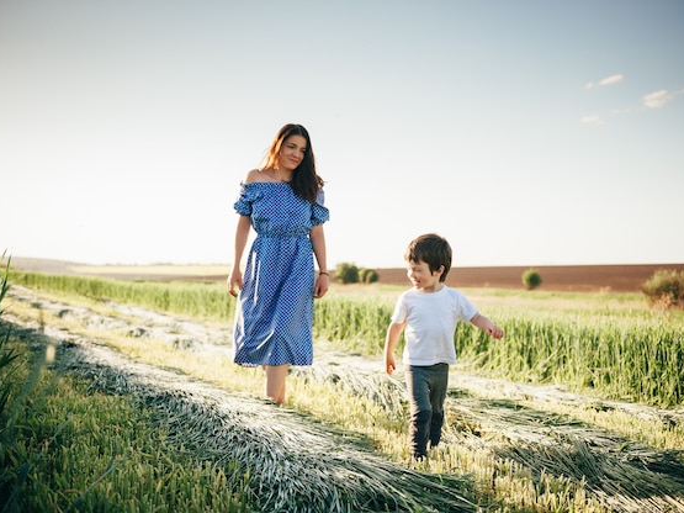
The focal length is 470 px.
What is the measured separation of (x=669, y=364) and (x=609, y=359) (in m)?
0.60

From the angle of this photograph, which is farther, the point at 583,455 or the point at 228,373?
the point at 228,373

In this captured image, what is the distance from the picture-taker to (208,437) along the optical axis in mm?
2657

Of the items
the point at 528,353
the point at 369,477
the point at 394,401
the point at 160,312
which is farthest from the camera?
the point at 160,312

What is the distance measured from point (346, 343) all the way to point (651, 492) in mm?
7048

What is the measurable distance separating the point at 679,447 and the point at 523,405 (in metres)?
1.11

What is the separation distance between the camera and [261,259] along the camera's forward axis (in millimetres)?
3527

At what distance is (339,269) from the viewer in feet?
132

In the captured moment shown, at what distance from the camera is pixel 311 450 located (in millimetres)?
2311

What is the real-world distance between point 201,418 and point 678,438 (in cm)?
335

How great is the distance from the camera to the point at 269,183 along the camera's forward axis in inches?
142

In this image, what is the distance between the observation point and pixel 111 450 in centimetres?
230

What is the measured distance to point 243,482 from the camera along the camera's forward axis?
2.12 metres

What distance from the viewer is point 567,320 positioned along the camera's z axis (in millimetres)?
6467

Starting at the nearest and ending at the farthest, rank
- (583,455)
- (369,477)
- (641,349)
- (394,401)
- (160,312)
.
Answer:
(369,477)
(583,455)
(394,401)
(641,349)
(160,312)

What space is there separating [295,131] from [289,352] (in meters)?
1.63

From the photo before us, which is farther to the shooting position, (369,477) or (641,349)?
(641,349)

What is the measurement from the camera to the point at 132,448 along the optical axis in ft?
7.85

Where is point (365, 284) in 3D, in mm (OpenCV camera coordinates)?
(1963, 2333, 39619)

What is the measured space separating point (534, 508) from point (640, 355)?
12.7 feet

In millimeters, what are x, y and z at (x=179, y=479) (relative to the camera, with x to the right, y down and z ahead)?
(-718, 984, 2116)

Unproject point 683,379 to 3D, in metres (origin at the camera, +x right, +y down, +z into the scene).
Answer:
(3.63, 1.31, 4.96)

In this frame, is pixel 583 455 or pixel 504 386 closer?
pixel 583 455
